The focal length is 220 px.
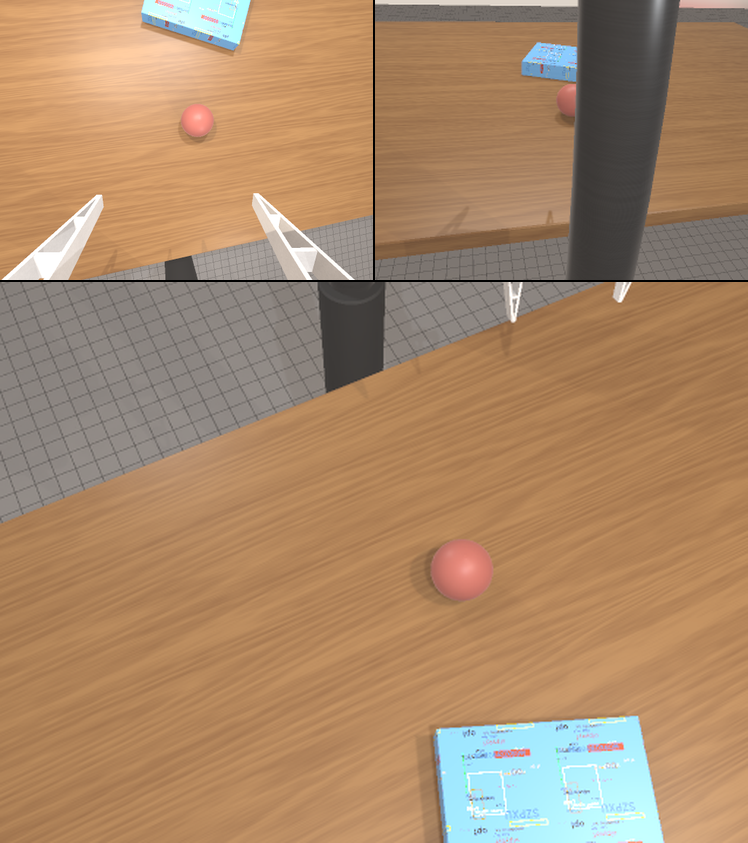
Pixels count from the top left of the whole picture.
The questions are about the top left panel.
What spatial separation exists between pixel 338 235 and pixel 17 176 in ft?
5.780

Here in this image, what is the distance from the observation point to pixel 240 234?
0.510m

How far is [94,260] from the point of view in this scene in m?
0.469

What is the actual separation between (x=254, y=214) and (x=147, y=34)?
0.461m

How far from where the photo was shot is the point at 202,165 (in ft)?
1.603

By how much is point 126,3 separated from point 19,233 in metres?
0.515

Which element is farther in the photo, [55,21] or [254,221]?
[254,221]

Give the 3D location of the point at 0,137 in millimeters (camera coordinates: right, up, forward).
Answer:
(-363, 4, 432)

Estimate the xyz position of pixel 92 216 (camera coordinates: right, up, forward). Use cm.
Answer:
(-4.7, -3.8, 11.1)

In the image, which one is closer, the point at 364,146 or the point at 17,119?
the point at 17,119

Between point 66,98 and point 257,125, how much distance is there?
411mm

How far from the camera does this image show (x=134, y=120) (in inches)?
18.24

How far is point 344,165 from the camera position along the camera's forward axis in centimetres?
53.5

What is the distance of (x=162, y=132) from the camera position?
47.3 cm

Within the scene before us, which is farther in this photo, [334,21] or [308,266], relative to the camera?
[334,21]

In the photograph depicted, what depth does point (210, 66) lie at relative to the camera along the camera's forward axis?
0.478 m

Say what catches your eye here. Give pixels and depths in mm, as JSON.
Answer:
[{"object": "ball", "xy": [196, 120], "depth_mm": 414}]

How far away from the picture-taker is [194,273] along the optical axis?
1.997 ft
